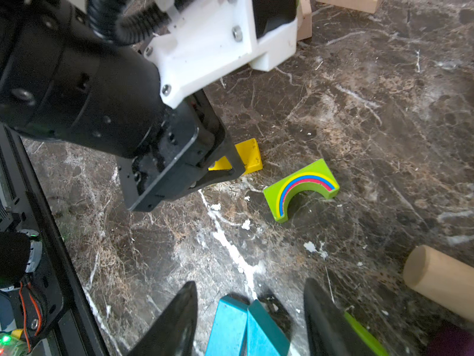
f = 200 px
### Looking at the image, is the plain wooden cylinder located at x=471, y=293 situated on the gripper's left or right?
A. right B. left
A.

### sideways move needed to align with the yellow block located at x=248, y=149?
left by 3 millimeters

